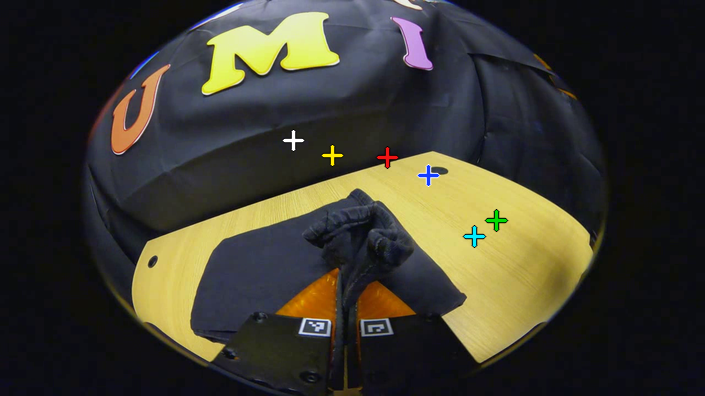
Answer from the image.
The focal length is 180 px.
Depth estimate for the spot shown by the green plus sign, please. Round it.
approximately 24 cm

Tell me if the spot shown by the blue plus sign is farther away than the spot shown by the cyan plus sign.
yes

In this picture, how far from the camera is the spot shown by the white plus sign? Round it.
approximately 37 cm

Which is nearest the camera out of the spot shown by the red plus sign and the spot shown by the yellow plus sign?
the spot shown by the yellow plus sign

